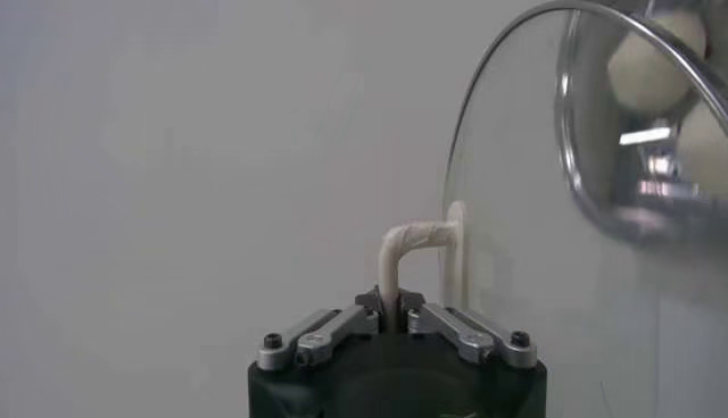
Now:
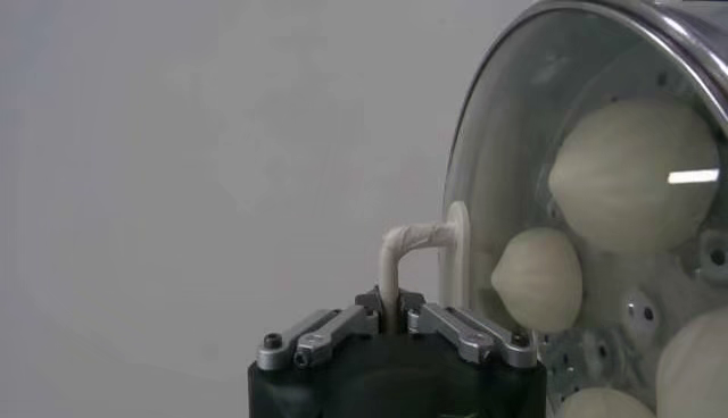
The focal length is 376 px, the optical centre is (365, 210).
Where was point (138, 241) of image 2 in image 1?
[263, 102]
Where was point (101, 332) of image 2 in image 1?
[226, 180]
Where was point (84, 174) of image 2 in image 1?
[223, 42]
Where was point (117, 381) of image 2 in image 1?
[236, 224]
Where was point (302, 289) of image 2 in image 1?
[402, 153]
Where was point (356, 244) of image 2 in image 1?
[454, 116]
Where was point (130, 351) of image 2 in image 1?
[248, 199]
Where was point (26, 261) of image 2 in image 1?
[171, 115]
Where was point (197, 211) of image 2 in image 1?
[315, 79]
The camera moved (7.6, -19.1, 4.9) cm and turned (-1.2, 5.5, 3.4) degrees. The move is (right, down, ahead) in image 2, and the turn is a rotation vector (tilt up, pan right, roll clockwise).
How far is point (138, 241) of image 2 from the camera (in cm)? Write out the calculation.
Same point in image 1: (263, 102)
Lens distortion: small
Without the rotation = (263, 102) rotated by (1.2, -5.5, -3.4) degrees = (216, 97)
Parallax in y = 97 − 241 = -144 px
Pixels from centre = 97 − 210 = -113 px
Depth = (focal length × move down − pixels from centre × move ahead) / parallax = (376 × (-19.1) − (-113) × 4.9) / (-144) = (-7181.6 − (-553.7)) / (-144) = -6627.9 / (-144) = 46.0 cm
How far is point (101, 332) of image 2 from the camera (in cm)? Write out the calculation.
Same point in image 1: (226, 180)
Lens distortion: small
Without the rotation = (226, 180) rotated by (1.2, -5.5, -3.4) degrees = (181, 180)
Parallax in y = 180 − 332 = -152 px
Pixels from centre = 180 − 210 = -30 px
Depth = (focal length × move down − pixels from centre × move ahead) / parallax = (376 × (-19.1) − (-30) × 4.9) / (-152) = (-7181.6 − (-147)) / (-152) = -7034.6 / (-152) = 46.3 cm
